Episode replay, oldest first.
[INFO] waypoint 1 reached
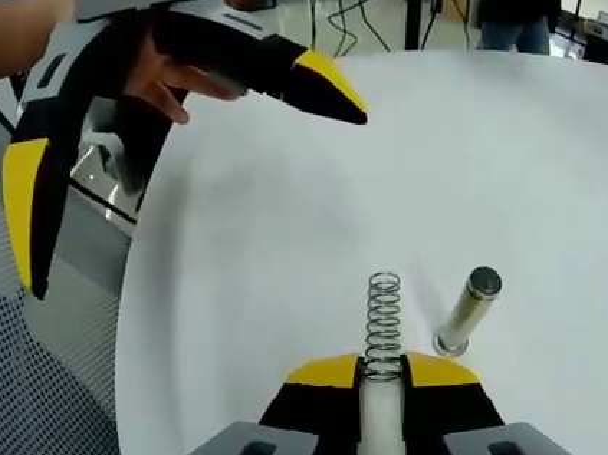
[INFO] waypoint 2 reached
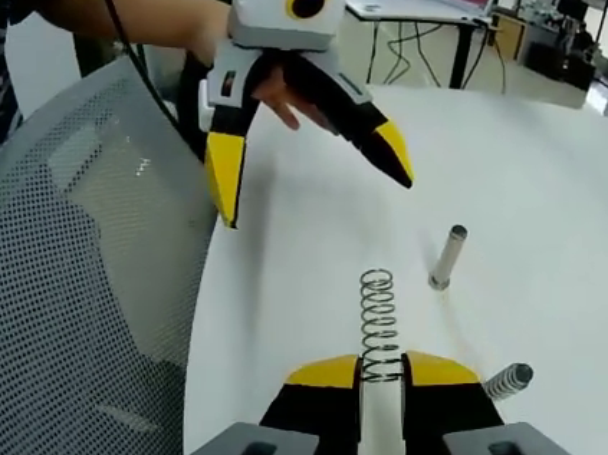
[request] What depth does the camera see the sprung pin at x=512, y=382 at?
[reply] Close to 10.9 cm.
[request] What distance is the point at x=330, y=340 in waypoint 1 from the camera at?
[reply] Looks like 13.7 cm.
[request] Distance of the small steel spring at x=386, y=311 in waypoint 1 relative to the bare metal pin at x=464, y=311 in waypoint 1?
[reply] They're about 5.4 cm apart.
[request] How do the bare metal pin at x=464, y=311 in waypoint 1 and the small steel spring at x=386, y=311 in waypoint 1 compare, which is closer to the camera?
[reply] I'd say the bare metal pin.
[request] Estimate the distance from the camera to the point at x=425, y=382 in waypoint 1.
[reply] Roughly 7.8 cm.
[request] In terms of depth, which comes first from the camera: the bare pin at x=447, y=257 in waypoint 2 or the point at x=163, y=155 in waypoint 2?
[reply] The bare pin at x=447, y=257 in waypoint 2 is closer.
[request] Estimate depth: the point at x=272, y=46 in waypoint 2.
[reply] 18.8 cm or so.
